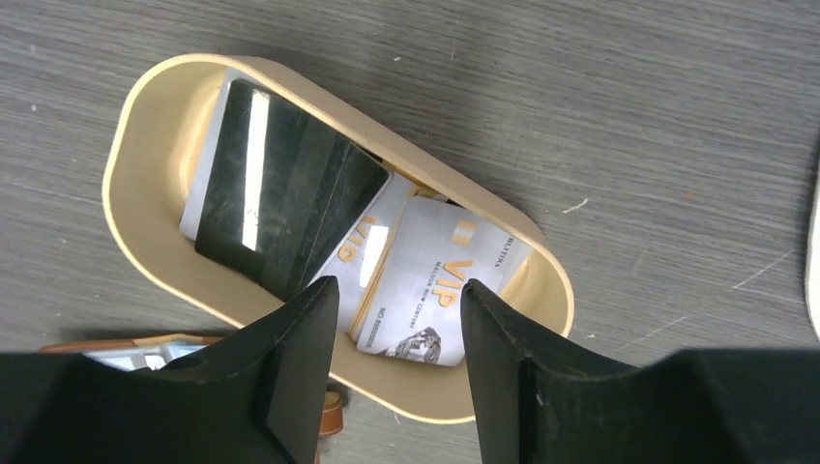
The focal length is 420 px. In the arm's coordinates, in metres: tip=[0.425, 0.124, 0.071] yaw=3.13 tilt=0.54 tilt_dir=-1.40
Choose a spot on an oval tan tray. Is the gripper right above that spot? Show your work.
Oval tan tray: at (423, 391)
Where the gripper would land: (406, 249)
Offset right in the picture: about 0.009 m
Offset up in the picture: about -0.069 m
Picture right, in the arm's axes = (cos(yaw), sin(yaw)) = (cos(3.13), sin(3.13)) = (-1.000, 0.012)
Picture up, in the arm's axes = (-sin(yaw), cos(yaw)) = (-0.012, -1.000)
Move = offset right * picture right + offset up * picture up = 0.009 * (-1.000, 0.012) + (-0.069) * (-0.012, -1.000) = (-0.008, 0.069) m
New position = tip + move = (0.425, 0.124) + (-0.008, 0.069) = (0.417, 0.193) m
Length of the move = sqrt((-0.008)^2 + 0.069^2) = 0.069 m
Lined up (within 0.02 m)? 0.069 >= 0.02, so no
